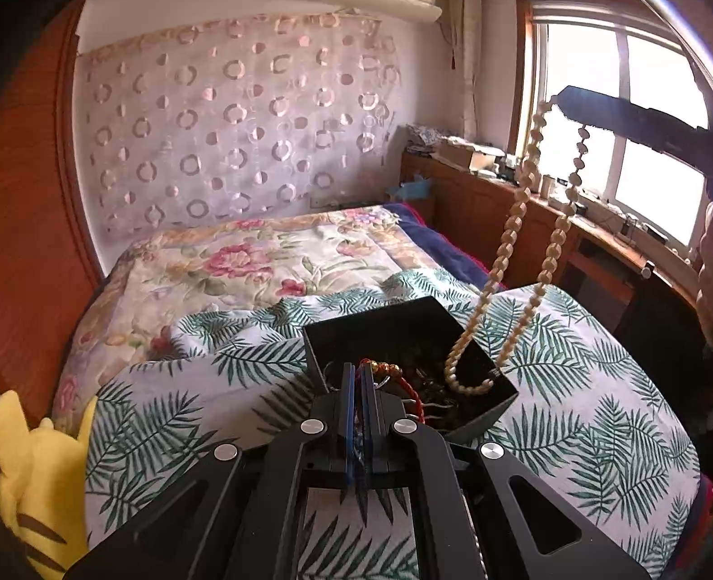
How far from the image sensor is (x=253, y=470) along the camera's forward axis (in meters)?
0.060

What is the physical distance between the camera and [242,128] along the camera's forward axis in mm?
1475

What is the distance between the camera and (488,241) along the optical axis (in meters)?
1.476

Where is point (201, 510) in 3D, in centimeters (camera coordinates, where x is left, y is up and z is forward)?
(3.4, -4.7, 3.9)

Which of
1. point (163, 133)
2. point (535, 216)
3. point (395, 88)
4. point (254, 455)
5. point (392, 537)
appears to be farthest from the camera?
point (395, 88)

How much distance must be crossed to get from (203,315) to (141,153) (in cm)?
150.8

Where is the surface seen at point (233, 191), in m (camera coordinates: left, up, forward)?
(0.839, 0.682, 1.688)

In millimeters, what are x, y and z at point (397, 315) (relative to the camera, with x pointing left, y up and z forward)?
(-36, -23, 246)

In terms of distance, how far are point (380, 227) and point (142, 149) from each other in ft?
5.326

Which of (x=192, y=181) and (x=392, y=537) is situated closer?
(x=392, y=537)

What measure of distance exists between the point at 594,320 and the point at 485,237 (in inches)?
50.29

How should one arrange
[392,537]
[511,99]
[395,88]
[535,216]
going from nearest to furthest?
[392,537]
[535,216]
[511,99]
[395,88]

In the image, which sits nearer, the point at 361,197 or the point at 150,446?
the point at 150,446

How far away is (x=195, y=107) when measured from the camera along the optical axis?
125.2 centimetres

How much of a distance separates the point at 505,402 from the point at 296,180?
6.417 ft

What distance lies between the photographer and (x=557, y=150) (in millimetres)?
1316

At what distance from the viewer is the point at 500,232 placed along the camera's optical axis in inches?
54.47

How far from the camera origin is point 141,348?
524mm

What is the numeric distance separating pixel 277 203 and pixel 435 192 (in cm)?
111.3

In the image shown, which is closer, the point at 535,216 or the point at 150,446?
the point at 150,446

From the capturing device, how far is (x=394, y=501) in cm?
15.3

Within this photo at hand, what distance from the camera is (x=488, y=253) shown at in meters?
1.495

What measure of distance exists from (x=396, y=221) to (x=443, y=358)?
3.743 feet
